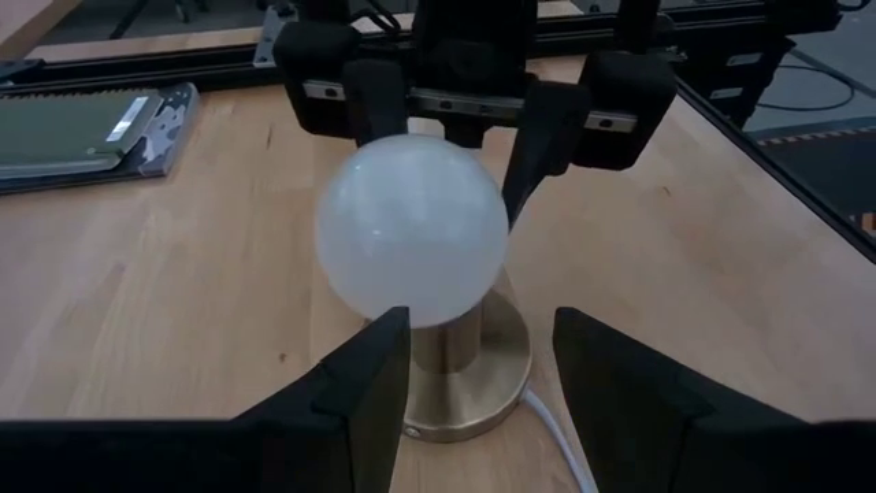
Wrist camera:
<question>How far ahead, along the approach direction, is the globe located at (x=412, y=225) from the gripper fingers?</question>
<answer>0.028 m</answer>
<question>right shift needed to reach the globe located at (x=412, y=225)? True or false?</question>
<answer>False</answer>
